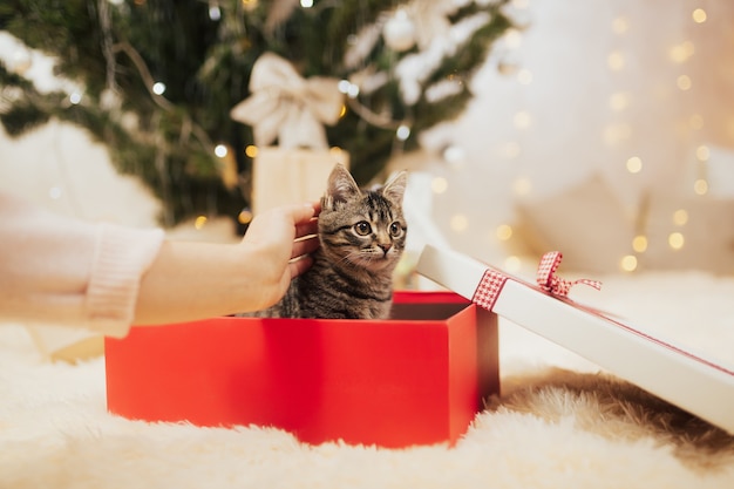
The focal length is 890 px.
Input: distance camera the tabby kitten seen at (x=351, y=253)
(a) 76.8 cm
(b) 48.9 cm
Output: a
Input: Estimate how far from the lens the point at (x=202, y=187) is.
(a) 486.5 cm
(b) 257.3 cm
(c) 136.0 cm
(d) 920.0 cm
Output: c
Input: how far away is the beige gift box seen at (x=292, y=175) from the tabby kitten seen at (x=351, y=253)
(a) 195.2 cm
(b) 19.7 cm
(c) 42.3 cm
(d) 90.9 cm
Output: c
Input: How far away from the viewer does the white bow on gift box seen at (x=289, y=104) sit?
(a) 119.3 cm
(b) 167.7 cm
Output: a
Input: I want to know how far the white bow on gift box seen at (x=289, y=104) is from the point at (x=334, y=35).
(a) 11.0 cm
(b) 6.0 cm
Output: a
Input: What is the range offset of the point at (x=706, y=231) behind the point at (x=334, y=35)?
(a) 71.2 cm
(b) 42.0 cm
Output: b
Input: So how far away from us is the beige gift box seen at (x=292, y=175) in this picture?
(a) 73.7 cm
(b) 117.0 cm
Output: b
